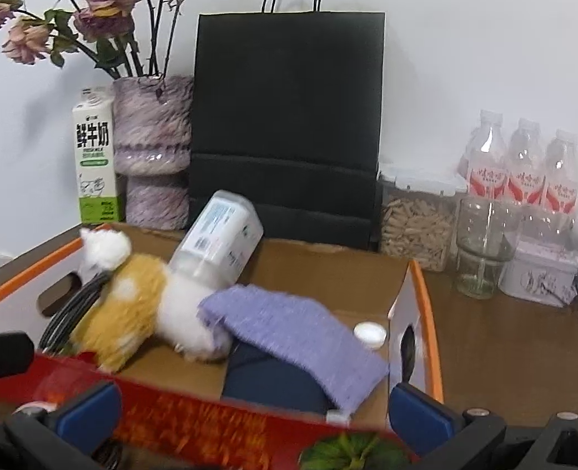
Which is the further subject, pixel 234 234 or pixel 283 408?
pixel 234 234

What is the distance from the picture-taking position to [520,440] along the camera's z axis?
0.074m

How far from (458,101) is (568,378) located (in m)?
0.406

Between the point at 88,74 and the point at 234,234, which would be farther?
the point at 88,74

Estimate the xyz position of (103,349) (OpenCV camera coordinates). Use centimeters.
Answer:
(-14.0, 8.4, 28.1)

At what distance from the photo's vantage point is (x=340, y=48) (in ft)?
1.537

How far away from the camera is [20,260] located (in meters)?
0.502

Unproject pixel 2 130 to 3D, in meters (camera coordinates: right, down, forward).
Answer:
(-0.646, -0.264, 0.764)

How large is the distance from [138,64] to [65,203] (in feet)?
1.311

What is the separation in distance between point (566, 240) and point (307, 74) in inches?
17.31

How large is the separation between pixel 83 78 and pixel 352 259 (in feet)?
2.065

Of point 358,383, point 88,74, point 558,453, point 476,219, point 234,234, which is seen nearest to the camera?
point 558,453

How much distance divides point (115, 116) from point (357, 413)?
1.711 ft

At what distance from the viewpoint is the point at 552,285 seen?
18.16 inches

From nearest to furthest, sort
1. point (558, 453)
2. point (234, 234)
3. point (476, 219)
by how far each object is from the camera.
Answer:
1. point (558, 453)
2. point (234, 234)
3. point (476, 219)

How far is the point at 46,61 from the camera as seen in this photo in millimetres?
690

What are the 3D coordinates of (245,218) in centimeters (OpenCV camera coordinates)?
(-3.7, -1.5, 35.5)

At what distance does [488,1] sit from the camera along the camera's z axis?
491mm

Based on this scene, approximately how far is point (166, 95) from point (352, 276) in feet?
1.191

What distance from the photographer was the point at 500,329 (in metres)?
0.403

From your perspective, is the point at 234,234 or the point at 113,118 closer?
the point at 234,234

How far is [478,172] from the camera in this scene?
1.717ft

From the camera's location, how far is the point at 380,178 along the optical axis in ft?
1.679
